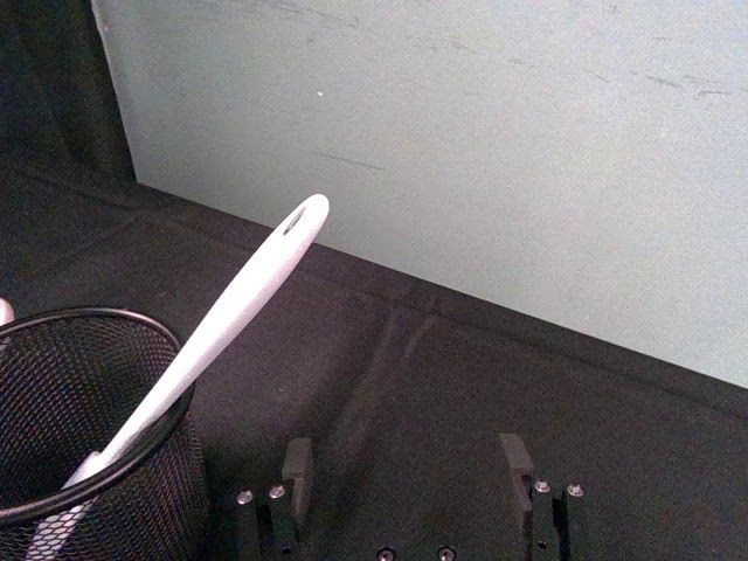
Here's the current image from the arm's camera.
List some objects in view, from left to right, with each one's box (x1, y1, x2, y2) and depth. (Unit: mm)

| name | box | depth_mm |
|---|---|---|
| black mesh cup | [0, 309, 208, 561] | 189 |
| white spatula | [26, 194, 328, 561] | 135 |

